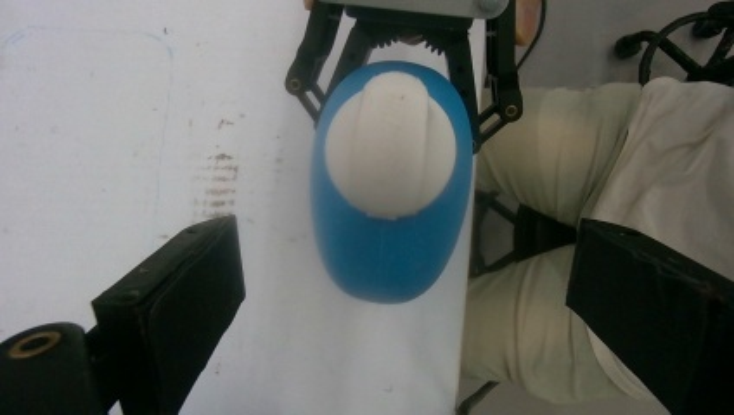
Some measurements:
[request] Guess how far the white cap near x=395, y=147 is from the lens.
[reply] It's 9.8 cm away.
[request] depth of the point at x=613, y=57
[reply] 102.9 cm.
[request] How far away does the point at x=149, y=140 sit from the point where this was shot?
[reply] I'd estimate 36.5 cm.
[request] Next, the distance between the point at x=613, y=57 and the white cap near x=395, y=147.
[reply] It's about 122.0 cm.
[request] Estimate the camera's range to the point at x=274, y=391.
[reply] Around 34.7 cm.
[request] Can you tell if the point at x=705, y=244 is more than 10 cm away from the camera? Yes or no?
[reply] yes
